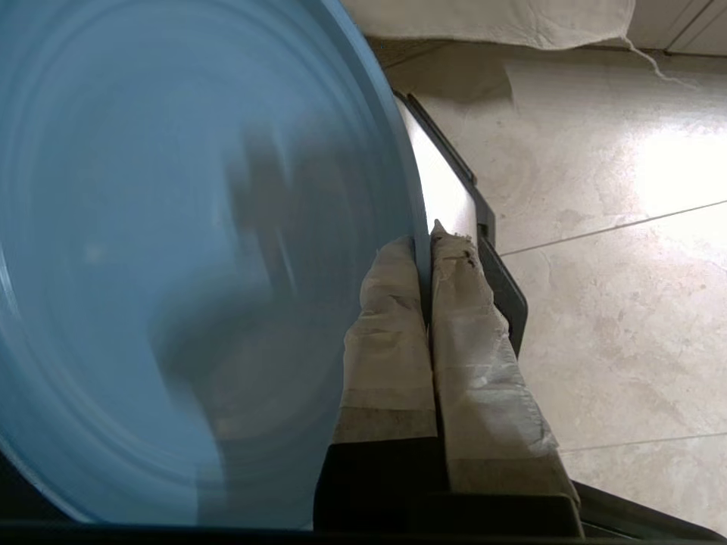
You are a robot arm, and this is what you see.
Input: Along the viewing direction, how far away is the surface at (698, 446) in m? Roughly is fine. Return JSON.
Output: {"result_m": 0.71}
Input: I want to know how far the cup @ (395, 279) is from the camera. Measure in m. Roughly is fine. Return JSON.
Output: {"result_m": null}
Input: Depth to the surface at (602, 210), please. Measure in m. Roughly is fine. Return JSON.
Output: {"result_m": 0.69}
Input: Can you see a plate? Return JSON.
Output: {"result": true}
Input: What depth does the camera see the pale tiled floor @ (691, 250) at in m? Roughly is fine. Return JSON.
Output: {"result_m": 0.67}
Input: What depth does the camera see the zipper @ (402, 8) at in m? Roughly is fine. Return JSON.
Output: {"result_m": null}
